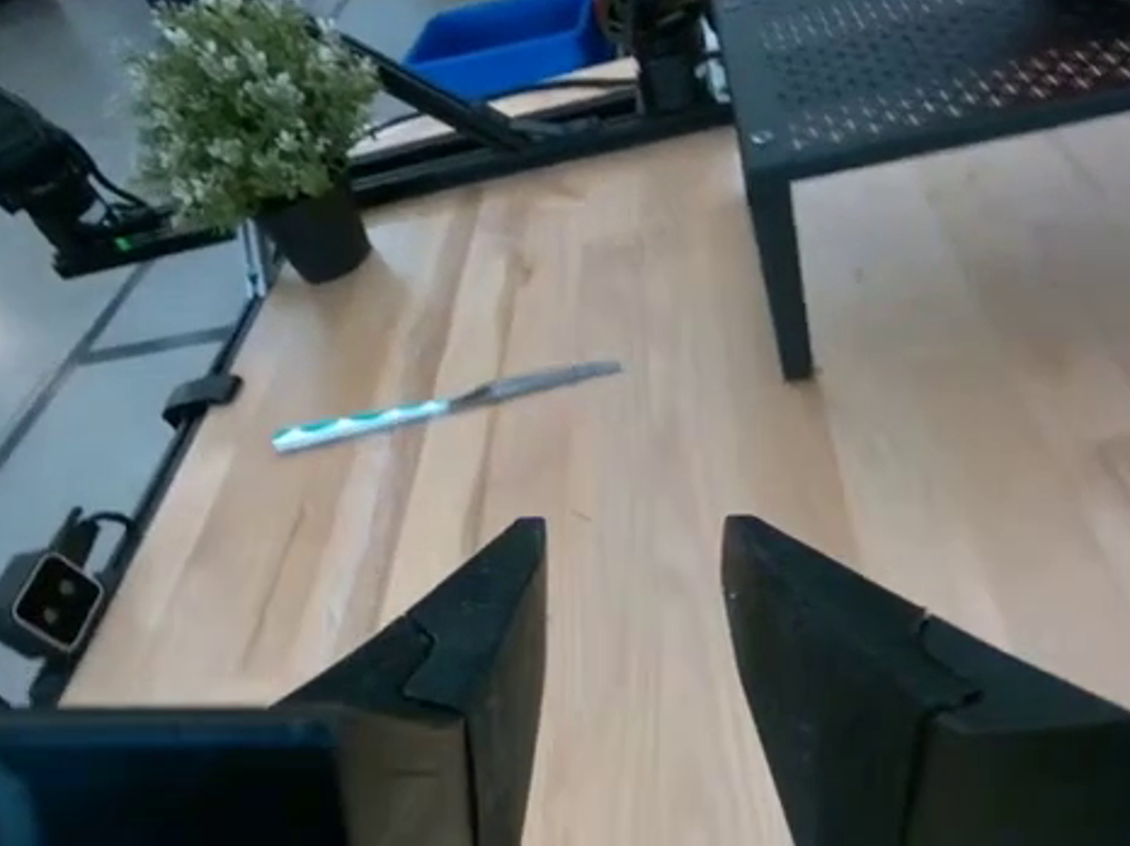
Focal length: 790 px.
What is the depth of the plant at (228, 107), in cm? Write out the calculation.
Physical size ≈ 16.1 cm
Edges: (136, 116), (372, 94)
Size in pixels = √((372 − 136)² + (116 − 94)²) = 237 px
Distance = focal length × physical size ÷ size in pixels = 790 × 16.1 ÷ 237 = 53.7 cm
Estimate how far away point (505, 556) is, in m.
0.090
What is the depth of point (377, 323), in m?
0.589
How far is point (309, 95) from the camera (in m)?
0.556
